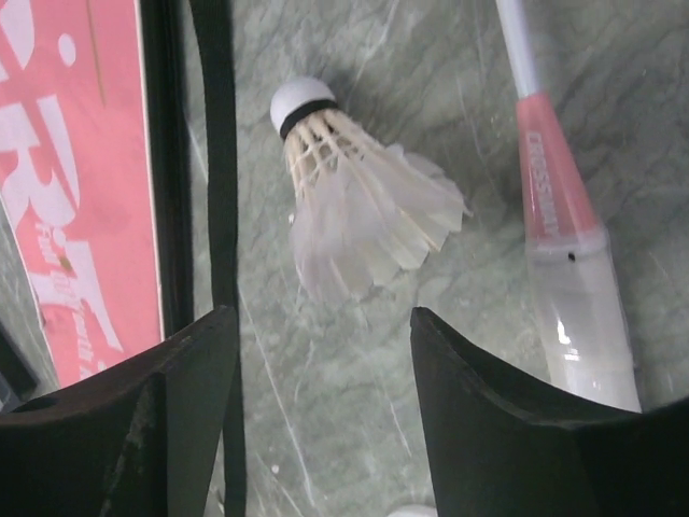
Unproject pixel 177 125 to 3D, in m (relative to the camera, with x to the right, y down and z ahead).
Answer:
(-0.087, -0.069, 0.239)

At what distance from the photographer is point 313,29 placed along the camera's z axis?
7.42 inches

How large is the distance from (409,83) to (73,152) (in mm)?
212

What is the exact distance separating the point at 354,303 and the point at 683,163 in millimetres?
136

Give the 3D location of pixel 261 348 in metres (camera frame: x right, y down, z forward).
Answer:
(-0.048, 0.051, 0.267)

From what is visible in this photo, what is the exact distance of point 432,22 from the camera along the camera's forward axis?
0.165 meters

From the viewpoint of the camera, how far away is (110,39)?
229mm

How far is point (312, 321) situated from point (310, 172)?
99 mm

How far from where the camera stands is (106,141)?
25.8cm

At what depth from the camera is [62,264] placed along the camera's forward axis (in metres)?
0.317

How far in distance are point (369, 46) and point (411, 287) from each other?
99mm

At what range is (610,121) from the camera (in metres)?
0.148

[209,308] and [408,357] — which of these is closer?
[408,357]

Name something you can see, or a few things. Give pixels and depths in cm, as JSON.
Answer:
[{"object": "racket handle", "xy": [567, 292], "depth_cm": 14.5}]

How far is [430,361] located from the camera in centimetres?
11.0

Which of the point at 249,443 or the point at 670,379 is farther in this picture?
the point at 249,443

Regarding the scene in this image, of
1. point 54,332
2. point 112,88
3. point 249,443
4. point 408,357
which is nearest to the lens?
point 408,357

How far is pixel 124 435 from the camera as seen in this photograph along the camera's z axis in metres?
0.070
